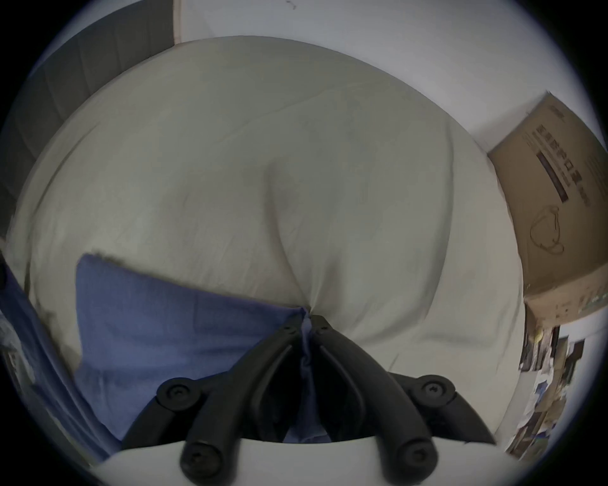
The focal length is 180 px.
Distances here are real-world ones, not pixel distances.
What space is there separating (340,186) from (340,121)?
0.298 feet

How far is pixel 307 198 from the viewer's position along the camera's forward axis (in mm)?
122

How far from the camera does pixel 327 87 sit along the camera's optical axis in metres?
0.190

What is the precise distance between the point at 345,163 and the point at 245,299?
12.8 centimetres

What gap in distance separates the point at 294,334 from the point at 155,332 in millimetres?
114

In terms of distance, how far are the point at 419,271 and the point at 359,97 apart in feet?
0.823

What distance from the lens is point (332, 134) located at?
14.6cm

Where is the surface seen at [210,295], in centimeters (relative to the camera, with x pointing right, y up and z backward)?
(-6.3, -3.5, -10.8)

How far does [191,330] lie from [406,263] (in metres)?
0.162

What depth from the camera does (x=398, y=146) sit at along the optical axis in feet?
0.550

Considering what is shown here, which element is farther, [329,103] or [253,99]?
[329,103]

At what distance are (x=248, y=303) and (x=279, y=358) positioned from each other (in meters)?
0.052

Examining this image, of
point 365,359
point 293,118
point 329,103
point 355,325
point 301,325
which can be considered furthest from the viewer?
point 329,103

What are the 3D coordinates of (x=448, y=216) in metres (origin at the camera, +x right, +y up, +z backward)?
(0.153, 0.028, -0.149)

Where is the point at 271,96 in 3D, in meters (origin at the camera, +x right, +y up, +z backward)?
(-0.035, 0.163, -0.155)

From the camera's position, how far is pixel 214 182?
0.110 meters

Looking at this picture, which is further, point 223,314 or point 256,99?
point 256,99

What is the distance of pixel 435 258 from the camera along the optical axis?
0.409ft

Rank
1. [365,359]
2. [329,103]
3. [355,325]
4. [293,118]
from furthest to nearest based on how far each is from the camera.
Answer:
[329,103], [293,118], [355,325], [365,359]

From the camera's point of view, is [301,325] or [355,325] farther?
[355,325]

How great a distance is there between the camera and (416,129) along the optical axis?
0.208 m

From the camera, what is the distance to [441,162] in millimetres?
189

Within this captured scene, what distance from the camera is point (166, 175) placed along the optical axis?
10.0 cm
